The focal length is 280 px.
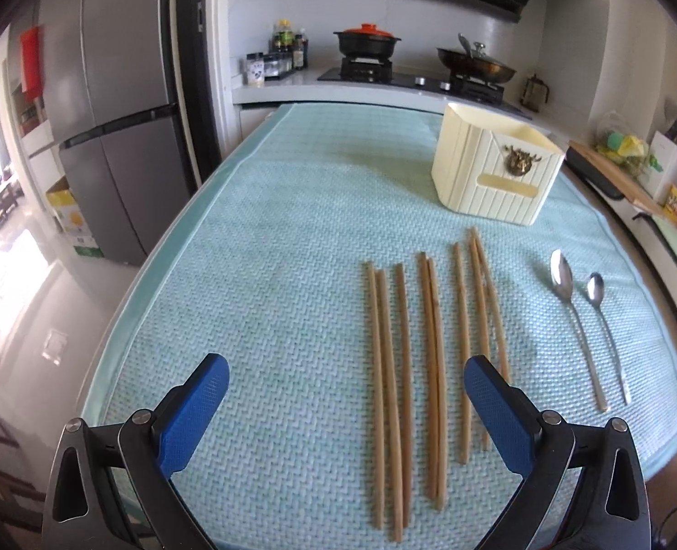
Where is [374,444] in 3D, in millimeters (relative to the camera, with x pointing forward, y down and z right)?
(163, 113, 24)

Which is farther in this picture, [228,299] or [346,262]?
[346,262]

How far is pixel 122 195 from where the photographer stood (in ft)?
2.966

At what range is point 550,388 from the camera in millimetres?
182

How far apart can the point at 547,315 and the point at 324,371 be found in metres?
0.238

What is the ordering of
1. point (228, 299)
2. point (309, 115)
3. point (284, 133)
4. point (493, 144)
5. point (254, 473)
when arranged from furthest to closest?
point (309, 115), point (284, 133), point (493, 144), point (228, 299), point (254, 473)

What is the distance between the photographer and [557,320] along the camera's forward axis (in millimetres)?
234

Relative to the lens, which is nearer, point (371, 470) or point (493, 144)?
point (371, 470)

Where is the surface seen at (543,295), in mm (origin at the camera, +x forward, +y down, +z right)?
(258, 23, 232)

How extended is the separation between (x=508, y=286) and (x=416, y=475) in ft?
0.690

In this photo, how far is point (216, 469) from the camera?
0.471ft

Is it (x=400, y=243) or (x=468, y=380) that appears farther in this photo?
(x=400, y=243)

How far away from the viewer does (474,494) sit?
13.2 centimetres

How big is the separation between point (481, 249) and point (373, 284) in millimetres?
141

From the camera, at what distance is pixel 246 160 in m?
0.434

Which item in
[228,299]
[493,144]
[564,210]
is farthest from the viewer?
[564,210]

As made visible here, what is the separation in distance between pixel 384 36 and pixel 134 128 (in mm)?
925

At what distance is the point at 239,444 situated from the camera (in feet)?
0.522

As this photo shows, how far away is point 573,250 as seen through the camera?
0.316 meters

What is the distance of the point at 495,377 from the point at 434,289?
17.4 cm

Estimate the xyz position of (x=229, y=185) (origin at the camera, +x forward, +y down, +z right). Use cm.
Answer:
(38.0, -13.2, -16.1)

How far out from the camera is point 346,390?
193 millimetres

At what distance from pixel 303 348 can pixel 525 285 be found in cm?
24.4
